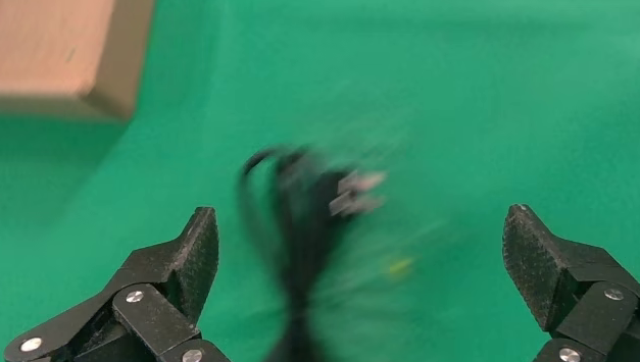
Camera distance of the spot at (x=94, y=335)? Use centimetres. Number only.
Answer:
9.9
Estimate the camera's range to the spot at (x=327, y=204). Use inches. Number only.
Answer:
11.9
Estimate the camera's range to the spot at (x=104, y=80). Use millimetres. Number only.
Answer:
312
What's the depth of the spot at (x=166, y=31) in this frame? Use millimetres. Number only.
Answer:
346
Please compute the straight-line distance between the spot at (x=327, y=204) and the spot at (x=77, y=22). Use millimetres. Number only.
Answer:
253
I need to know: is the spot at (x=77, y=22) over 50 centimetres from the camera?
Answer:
no
